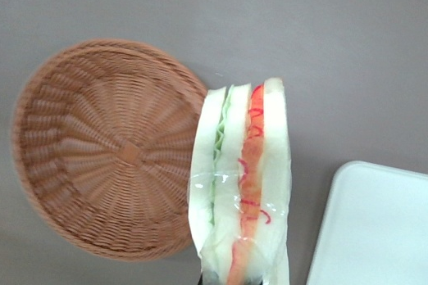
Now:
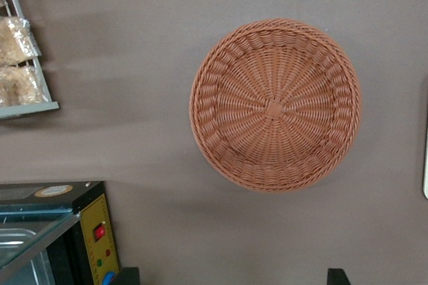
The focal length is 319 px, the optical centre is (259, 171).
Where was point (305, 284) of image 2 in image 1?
out of view
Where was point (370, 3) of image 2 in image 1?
[278, 58]
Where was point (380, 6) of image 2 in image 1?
[289, 64]
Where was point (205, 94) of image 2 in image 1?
[43, 110]
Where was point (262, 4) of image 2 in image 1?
[145, 22]
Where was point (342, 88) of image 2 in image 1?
hidden
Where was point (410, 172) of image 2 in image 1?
[291, 274]
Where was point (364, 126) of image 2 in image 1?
hidden
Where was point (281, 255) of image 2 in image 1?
out of view
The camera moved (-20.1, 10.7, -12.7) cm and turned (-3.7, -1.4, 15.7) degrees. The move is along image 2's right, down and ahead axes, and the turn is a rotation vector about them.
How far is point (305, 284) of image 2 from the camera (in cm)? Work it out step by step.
Match in image 1: out of view, so can't triangulate
Depth ≈ 70.7 cm
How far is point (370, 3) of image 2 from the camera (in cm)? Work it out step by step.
Match in image 1: (278, 58)
Lens distortion: small
With the camera's turn undone = (278, 58) rotated by (3.7, 1.4, -15.7) degrees = (251, 32)
Disparity in x = 251 − 370 = -119 px
Pixels from centre = 251 − 259 = -8 px
Depth = (focal length × move right − pixels from centre × move ahead) ÷ disparity = (319 × (-20.1) − (-8) × (-12.7)) ÷ (-119) = (-6411.9 − 101.6) ÷ (-119) = -6513.5 ÷ (-119) = 54.7 cm
